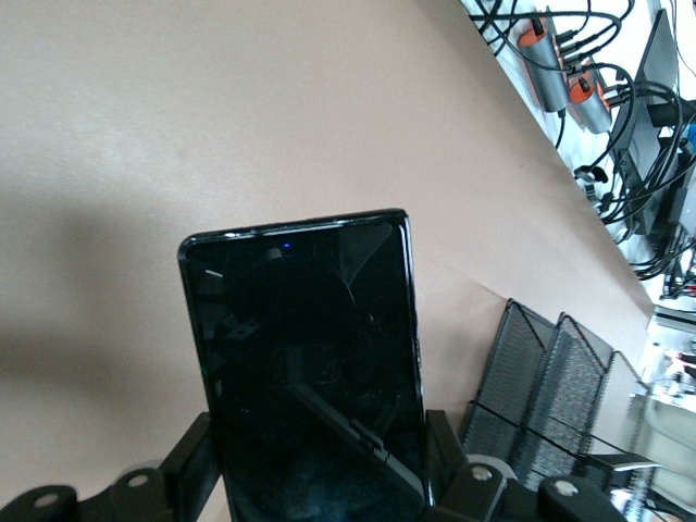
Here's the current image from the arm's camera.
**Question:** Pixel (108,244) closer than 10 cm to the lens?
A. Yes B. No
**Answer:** B

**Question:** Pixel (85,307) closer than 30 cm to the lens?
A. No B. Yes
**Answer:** B

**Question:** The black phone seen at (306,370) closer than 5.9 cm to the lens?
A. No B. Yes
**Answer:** A

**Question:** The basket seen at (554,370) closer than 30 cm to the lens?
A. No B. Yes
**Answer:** A

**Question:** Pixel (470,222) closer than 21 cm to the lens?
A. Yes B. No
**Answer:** B

